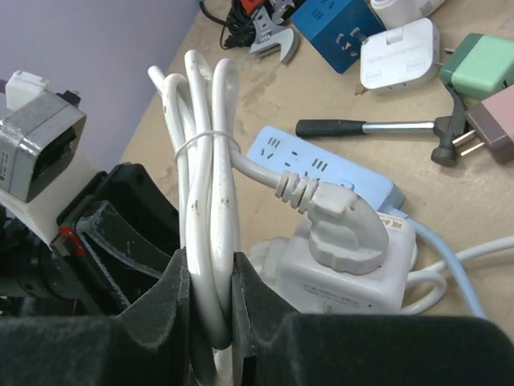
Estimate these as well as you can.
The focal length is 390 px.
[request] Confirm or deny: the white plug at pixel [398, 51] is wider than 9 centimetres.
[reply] no
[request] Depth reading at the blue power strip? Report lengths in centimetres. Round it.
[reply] I'd say 40 centimetres.
